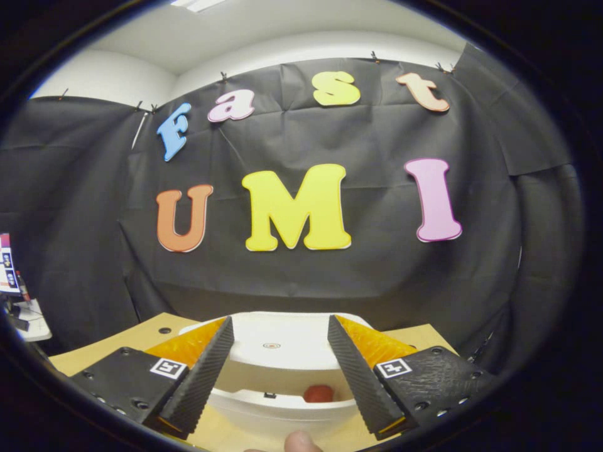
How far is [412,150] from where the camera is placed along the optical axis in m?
0.569

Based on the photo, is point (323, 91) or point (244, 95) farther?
point (244, 95)

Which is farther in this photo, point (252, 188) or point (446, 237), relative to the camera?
point (252, 188)

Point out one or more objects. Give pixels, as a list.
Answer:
- bin (286, 402)

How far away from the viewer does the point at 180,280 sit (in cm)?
70.8

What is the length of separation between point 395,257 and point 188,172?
0.881m

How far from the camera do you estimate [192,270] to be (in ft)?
2.303

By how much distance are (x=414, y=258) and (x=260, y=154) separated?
65.7 centimetres

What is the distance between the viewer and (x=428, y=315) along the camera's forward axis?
21.57 inches

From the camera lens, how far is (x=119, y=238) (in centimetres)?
70.9

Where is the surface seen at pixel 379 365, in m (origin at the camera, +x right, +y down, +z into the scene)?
(0.040, 0.075, 0.068)

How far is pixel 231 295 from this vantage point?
67.3 cm

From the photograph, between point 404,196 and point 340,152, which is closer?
point 404,196

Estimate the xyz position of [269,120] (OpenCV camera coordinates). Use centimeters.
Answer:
(-11.4, -47.0, 68.0)

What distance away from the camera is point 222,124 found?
716 mm

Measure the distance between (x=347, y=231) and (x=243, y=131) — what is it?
1.926 ft

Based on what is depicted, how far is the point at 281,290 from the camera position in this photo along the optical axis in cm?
65.2

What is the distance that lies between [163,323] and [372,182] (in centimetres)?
101.9
